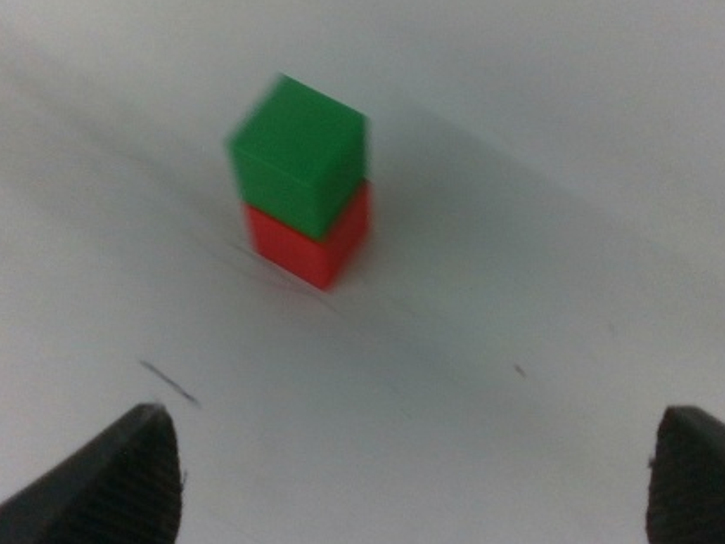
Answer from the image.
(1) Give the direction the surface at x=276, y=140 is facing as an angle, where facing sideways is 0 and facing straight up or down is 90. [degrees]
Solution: 83
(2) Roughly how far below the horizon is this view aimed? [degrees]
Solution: 61
